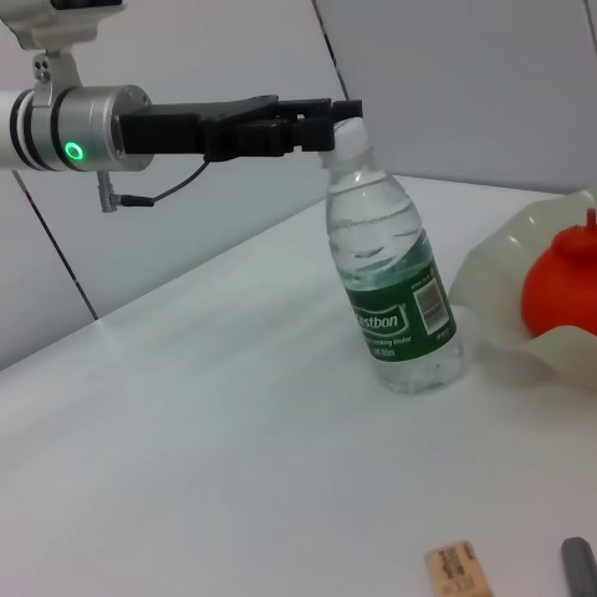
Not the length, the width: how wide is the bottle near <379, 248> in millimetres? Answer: Around 59 millimeters
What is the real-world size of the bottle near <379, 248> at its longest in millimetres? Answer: Around 176 millimeters
